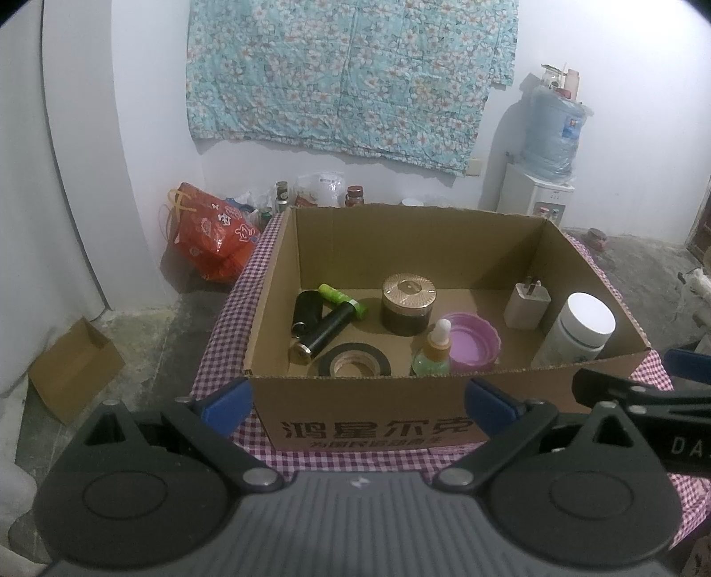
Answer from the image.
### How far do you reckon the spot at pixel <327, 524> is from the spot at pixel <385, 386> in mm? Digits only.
169

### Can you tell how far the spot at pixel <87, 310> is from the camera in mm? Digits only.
915

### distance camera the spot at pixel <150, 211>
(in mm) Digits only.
903

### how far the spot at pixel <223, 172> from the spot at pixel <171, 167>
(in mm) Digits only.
338

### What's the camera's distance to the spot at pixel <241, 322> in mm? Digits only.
375

